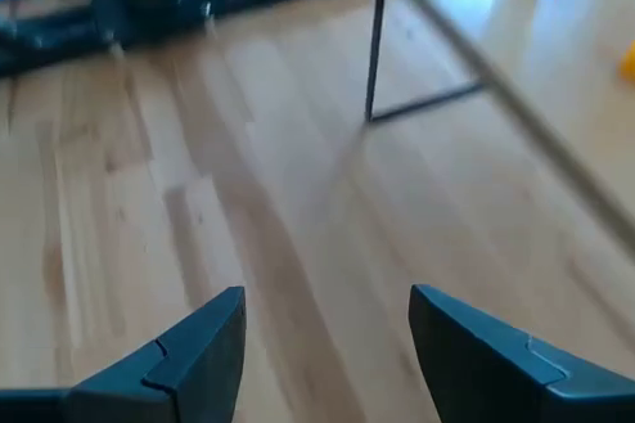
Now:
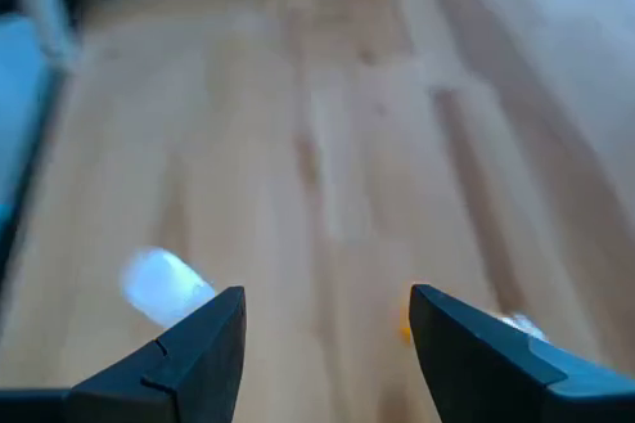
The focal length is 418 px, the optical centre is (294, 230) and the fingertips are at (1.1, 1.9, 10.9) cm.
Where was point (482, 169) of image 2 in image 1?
[202, 258]
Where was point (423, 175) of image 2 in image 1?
[154, 272]
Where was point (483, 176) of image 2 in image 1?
[203, 265]
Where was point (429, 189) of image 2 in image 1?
[159, 284]
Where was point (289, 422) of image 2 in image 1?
out of view
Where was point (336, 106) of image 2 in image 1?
[80, 213]
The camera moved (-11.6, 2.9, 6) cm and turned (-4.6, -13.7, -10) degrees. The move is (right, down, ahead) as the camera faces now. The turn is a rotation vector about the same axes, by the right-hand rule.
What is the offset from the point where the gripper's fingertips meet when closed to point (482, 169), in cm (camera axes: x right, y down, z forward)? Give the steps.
Match in image 1: (202, 258)
Lens distortion: small
With the camera's turn undone = (202, 258) rotated by (4.6, 13.7, 10) degrees = (303, 217)
Parallax in x = 303 − 482 = -179 px
Pixels from centre = 303 − 294 = 9 px
Depth = (focal length × move right − pixels from centre × move ahead) ÷ parallax = (418 × (-11.6) − 9 × 6) ÷ (-179) = (-4848.8 − 54) ÷ (-179) = -4902.8 ÷ (-179) = 27.4 cm
Right of the camera = (x − centre x) × depth ÷ focal length = (482 − 294) × 27.4 ÷ 418 = 12.3 cm
Down from the camera = (y − centre y) × depth ÷ focal length = (169 − 230) × 27.4 ÷ 418 = -4.0 cm
Offset = (right, down, depth) − fingertips = (12.3, -4.0, 27.4) − (1.1, 1.9, 10.9) = (11.2, -5.9, 16.5) cm
Between the fingers? no
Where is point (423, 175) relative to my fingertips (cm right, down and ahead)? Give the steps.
Match in image 1: (154, 272)
Lens distortion: small
With the camera's turn undone = (154, 272) rotated by (4.6, 13.7, 10) degrees = (257, 222)
Parallax in x = 257 − 423 = -166 px
Pixels from centre = 257 − 294 = -37 px
Depth = (focal length × move right − pixels from centre × move ahead) ÷ parallax = (418 × (-11.6) − (-37) × 6) ÷ (-166) = (-4848.8 − (-222)) ÷ (-166) = -4626.8 ÷ (-166) = 27.9 cm
Right of the camera = (x − centre x) × depth ÷ focal length = (423 − 294) × 27.9 ÷ 418 = 8.6 cm
Down from the camera = (y − centre y) × depth ÷ focal length = (175 − 230) × 27.9 ÷ 418 = -3.7 cm
Offset = (right, down, depth) − fingertips = (8.6, -3.7, 27.9) − (1.1, 1.9, 10.9) = (7.5, -5.6, 17.0) cm
Between the fingers? no
